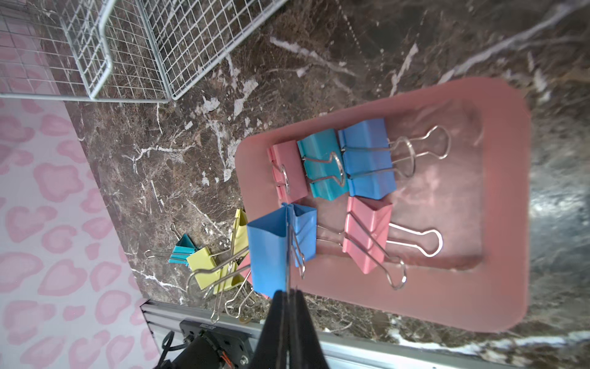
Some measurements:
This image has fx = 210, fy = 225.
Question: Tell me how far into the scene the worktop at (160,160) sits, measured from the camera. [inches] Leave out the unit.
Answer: 12.7

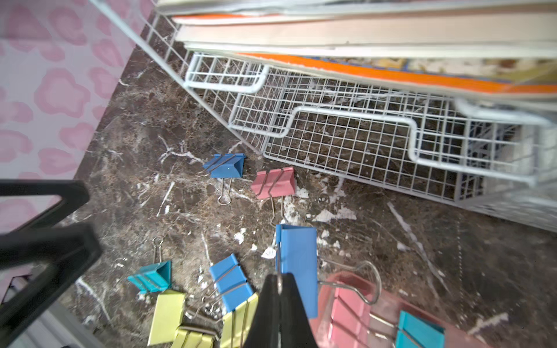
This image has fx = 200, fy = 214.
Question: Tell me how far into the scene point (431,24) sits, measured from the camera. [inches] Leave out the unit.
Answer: 2.7

